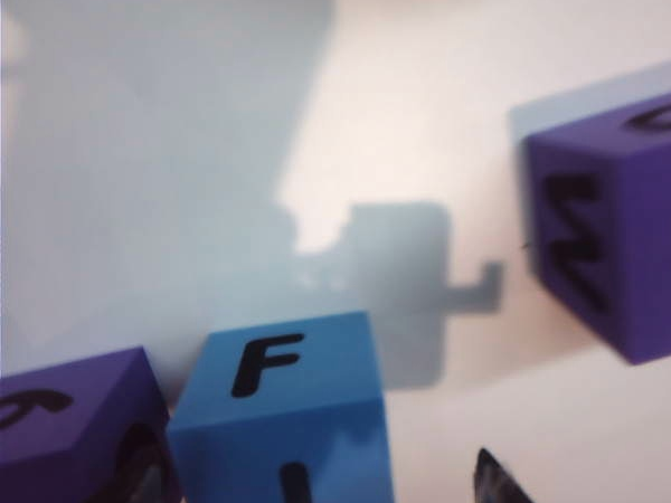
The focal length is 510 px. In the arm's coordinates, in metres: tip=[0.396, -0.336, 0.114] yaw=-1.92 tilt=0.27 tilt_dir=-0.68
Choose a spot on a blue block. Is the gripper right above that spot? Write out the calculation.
Blue block: at (280, 433)
Spot straight below the gripper: (318, 398)
Error right in the image ≈ -0.009 m
Error up in the image ≈ -0.007 m
Image right, in the arm's axes = (cos(yaw), sin(yaw)) = (cos(-1.92), sin(-1.92)) = (-0.342, -0.940)
Image up, in the arm's axes = (-sin(yaw), cos(yaw)) = (0.940, -0.342)
Move = error right × image right + error up × image up = -0.009 × (-0.342, -0.940) + (-0.007) × (0.940, -0.342) = (-0.004, 0.011) m
Target = tip + move = (0.396, -0.336) + (-0.004, 0.011) = (0.392, -0.325) m
Distance to move = √((-0.004)² + 0.011²) = 0.012 m
Lined up (within 0.02 m)? 0.012 < 0.02, so yes
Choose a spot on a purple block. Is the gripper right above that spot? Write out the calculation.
Purple block: at (622, 178)
Spot straight below the gripper: (318, 398)
Error right in the image ≈ 0.061 m
Error up in the image ≈ 0.053 m
Image right, in the arm's axes = (cos(yaw), sin(yaw)) = (cos(-1.92), sin(-1.92)) = (-0.342, -0.940)
Image up, in the arm's axes = (-sin(yaw), cos(yaw)) = (0.940, -0.342)
Move = error right × image right + error up × image up = 0.061 × (-0.342, -0.940) + 0.053 × (0.940, -0.342) = (0.029, -0.075) m
Target = tip + move = (0.396, -0.336) + (0.029, -0.075) = (0.425, -0.411) m
Distance to move = √(0.029² + (-0.075)²) = 0.080 m
Lined up (within 0.02 m)? 0.080 ≥ 0.02, so no
